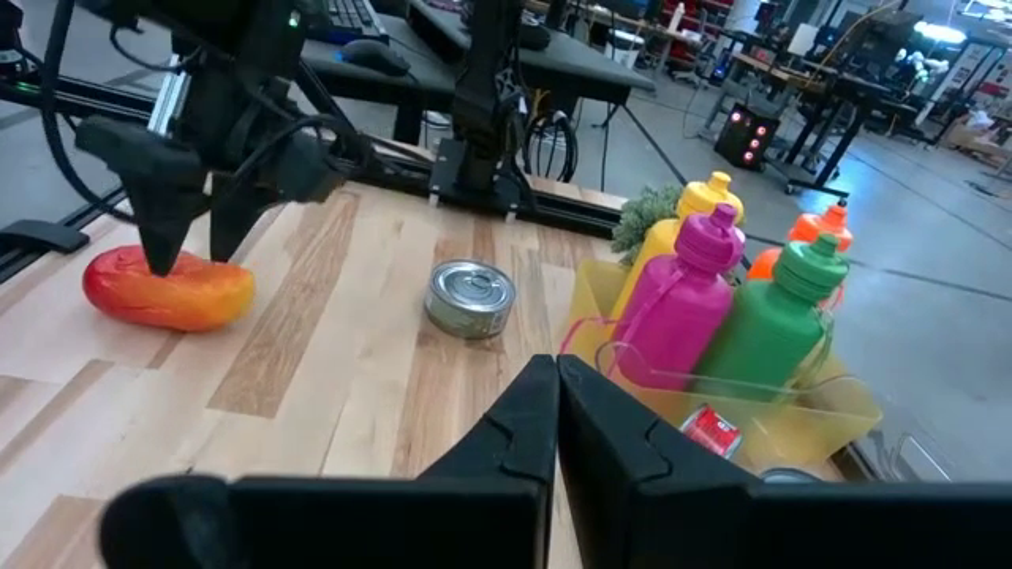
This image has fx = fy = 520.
Measure the width of the small tin can at [472, 293] from the image. I need it in centimetres.
~7.7 cm
Estimate the true distance between the small tin can at [472, 293] and the food at [192, 301]. I need it in centimetres.
~23.0 cm
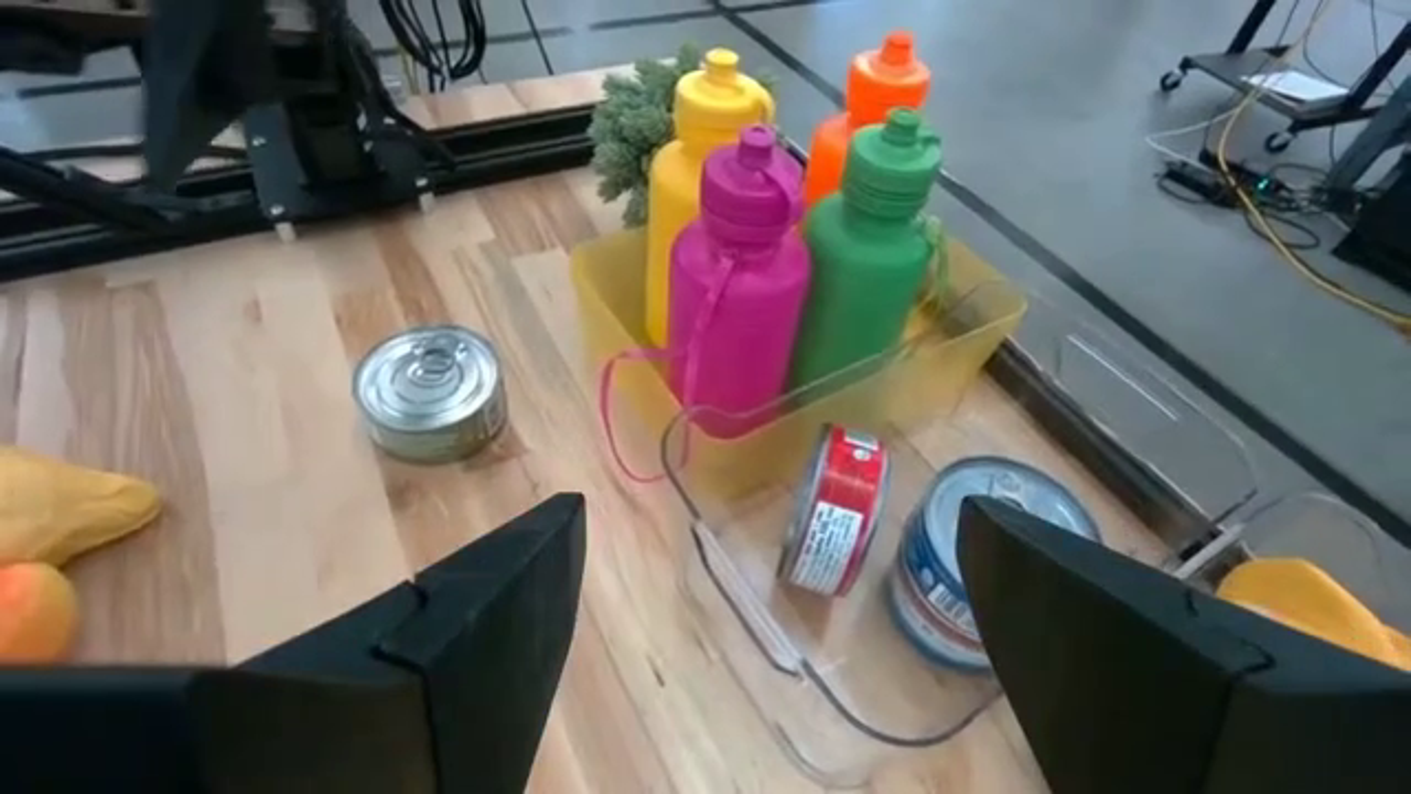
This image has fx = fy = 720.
Measure the width of the tin can at [428, 378] from the image. I need it in centimetres.
~8.0 cm
Estimate the true distance between the orange-yellow fruit at [36, 592] and the tin can at [428, 378]. I need it in centimetres.
~19.6 cm
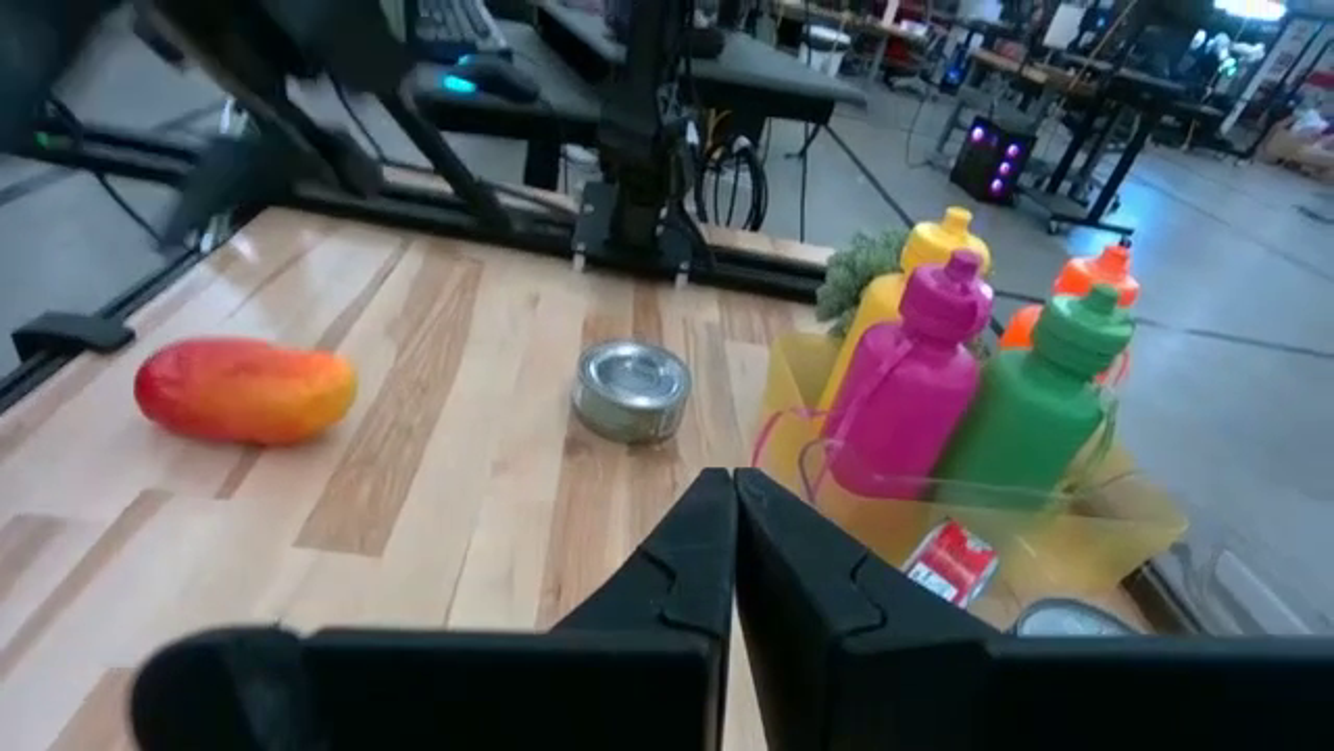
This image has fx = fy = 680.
Measure the width of the food from the image. I need it in centimetres.
~6.0 cm
Estimate the true distance between the food at [224, 389] and the small tin can at [951, 564]. I need it in centimetres.
~40.8 cm
